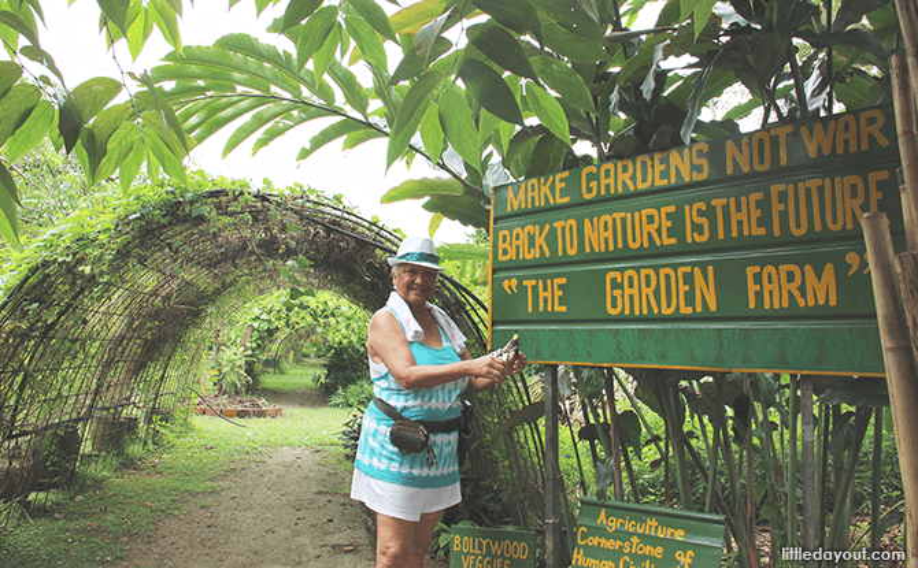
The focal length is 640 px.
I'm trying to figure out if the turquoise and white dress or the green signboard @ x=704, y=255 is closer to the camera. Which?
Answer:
The green signboard
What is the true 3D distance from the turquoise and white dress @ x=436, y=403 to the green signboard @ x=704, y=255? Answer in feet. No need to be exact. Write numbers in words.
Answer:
Four feet
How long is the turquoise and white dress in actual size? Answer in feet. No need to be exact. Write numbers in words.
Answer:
Three feet
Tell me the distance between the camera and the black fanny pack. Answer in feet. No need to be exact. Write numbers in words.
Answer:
Eight feet
